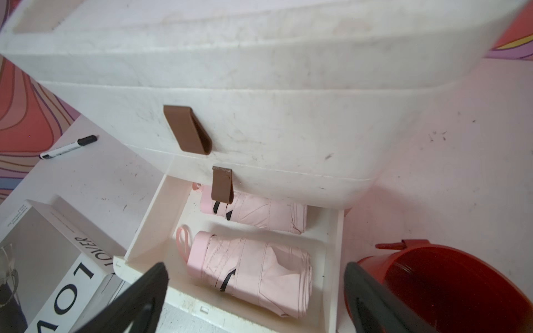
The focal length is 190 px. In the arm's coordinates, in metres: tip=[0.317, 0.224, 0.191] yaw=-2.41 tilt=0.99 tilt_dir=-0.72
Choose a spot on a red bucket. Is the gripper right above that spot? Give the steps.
Red bucket: at (449, 282)
Going straight down, the gripper lands at: (280, 277)
Error right in the image ≈ 0.156 m
Error up in the image ≈ -0.004 m
Image right, in the arm's axes = (cos(yaw), sin(yaw)) = (cos(-2.41), sin(-2.41)) = (-0.744, -0.668)
Image up, in the arm's axes = (-sin(yaw), cos(yaw)) = (0.668, -0.744)
Move = error right × image right + error up × image up = 0.156 × (-0.744, -0.668) + (-0.004) × (0.668, -0.744) = (-0.119, -0.101) m
Target = tip + move = (0.317, 0.224) + (-0.119, -0.101) = (0.198, 0.123) m
Length of the move = √((-0.119)² + (-0.101)²) = 0.156 m
Lined up (within 0.02 m)? 0.156 ≥ 0.02, so no
